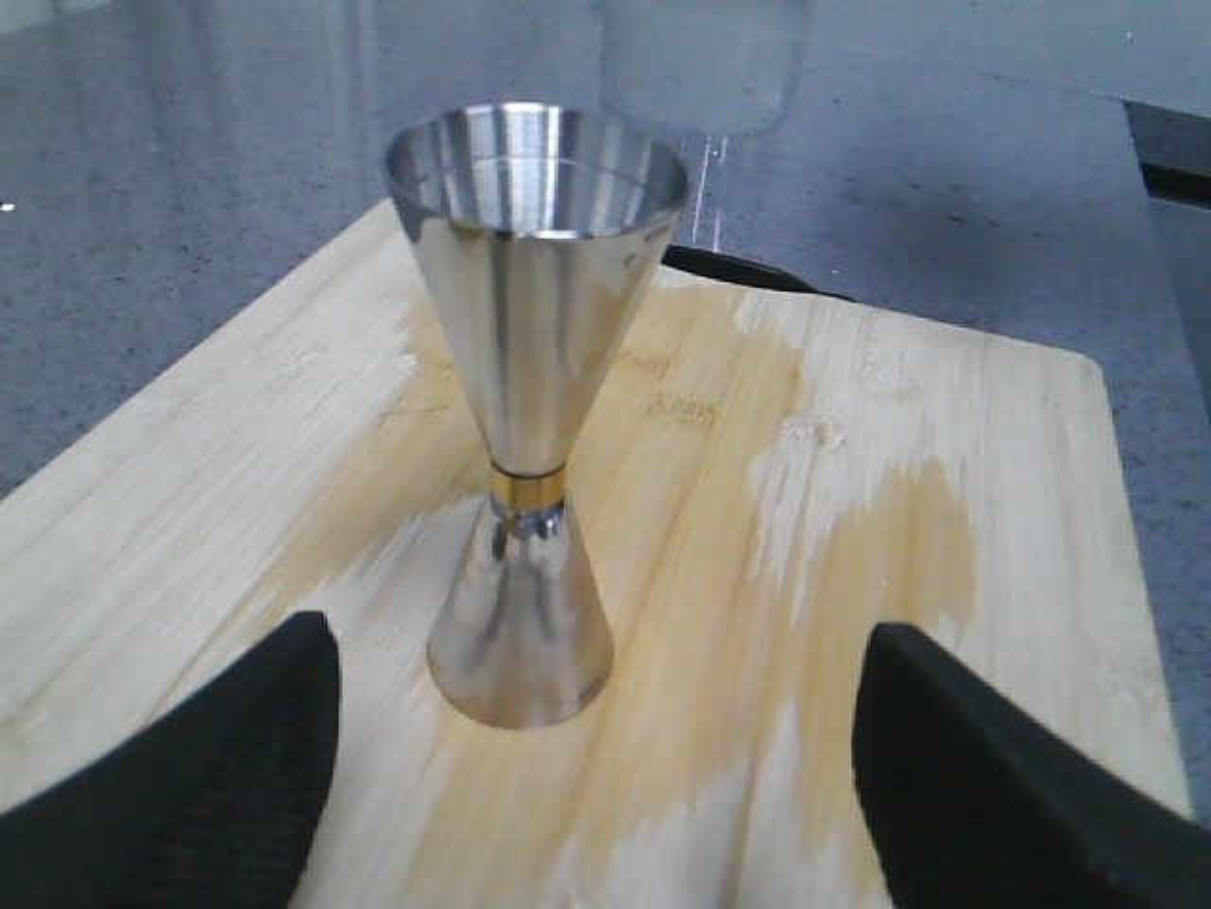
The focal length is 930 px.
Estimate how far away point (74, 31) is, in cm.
54.7
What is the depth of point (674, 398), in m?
0.292
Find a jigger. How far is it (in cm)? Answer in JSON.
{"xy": [526, 419], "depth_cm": 15.3}
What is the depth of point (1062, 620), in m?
0.234
